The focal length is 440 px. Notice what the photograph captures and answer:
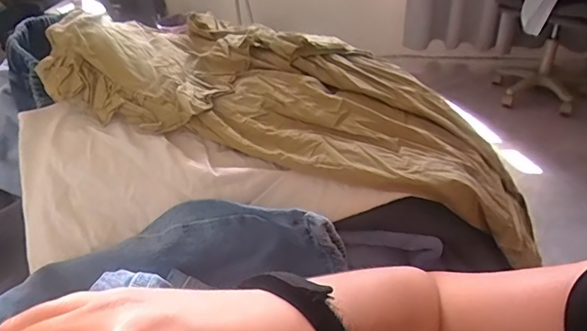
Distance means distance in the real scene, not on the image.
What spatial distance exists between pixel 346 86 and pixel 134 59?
24.0 cm

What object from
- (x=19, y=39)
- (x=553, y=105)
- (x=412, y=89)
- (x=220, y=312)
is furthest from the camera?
(x=553, y=105)

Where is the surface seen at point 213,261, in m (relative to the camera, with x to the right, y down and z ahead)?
(-0.075, 0.090, 0.415)

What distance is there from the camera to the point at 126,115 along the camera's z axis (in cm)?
45.0

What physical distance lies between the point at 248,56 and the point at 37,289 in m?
0.322

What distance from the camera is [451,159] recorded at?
1.552 feet

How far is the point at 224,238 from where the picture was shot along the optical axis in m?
0.419

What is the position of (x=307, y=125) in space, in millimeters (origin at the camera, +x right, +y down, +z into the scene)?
(15, -42, 473)

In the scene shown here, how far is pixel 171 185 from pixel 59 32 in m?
0.210

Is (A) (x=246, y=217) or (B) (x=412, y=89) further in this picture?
(B) (x=412, y=89)

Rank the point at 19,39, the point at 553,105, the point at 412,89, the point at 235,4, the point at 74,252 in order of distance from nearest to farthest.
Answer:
1. the point at 74,252
2. the point at 19,39
3. the point at 412,89
4. the point at 553,105
5. the point at 235,4

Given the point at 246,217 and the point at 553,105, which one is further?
the point at 553,105

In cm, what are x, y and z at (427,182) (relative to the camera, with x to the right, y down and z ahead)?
(12.9, 1.6, 43.3)

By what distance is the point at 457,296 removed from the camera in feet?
1.031

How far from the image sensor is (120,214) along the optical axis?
0.437 m

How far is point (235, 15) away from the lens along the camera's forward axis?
265.7cm

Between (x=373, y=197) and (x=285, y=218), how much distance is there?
0.098 metres

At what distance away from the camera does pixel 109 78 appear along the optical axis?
458mm

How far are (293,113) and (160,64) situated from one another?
0.160m

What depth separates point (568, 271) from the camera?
0.944ft

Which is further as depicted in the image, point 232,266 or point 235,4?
point 235,4

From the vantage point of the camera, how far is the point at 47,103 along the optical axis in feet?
1.517

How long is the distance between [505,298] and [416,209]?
0.499ft
